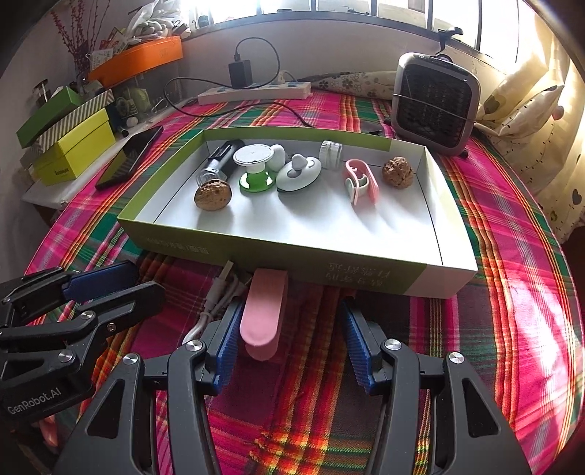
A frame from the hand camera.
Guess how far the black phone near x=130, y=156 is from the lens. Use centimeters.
~25.8 centimeters
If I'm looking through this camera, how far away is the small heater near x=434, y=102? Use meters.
~0.197 meters
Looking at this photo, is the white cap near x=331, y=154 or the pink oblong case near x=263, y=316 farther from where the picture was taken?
the white cap
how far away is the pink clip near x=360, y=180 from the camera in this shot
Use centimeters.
~17.5 centimeters
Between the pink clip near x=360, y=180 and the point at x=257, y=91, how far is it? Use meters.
~0.359 meters
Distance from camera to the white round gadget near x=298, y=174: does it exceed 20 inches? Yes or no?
no
